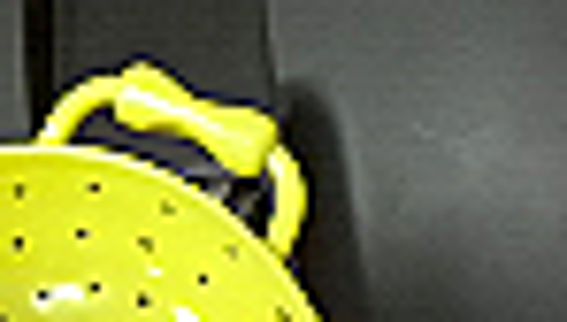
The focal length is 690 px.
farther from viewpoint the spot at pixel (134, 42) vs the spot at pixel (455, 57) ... The spot at pixel (134, 42)
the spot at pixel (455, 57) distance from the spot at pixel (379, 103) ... 2.0in
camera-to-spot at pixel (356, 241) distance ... 15.6in
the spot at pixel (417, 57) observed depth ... 16.0in
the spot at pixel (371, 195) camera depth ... 15.7in
